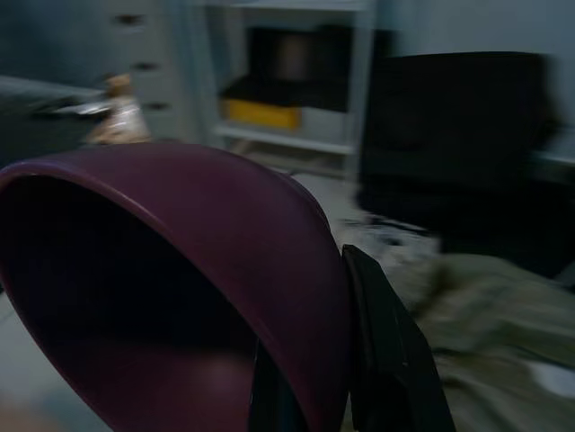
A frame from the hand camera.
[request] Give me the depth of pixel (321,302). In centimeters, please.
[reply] 6.9 centimeters
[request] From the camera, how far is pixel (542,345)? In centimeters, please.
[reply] 39.1 centimeters
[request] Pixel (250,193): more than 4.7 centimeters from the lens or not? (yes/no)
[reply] yes
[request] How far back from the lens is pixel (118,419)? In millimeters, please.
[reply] 116 millimeters
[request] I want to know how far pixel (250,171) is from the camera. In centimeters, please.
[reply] 8.0 centimeters
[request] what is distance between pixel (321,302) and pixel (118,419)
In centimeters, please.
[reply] 9.0 centimeters
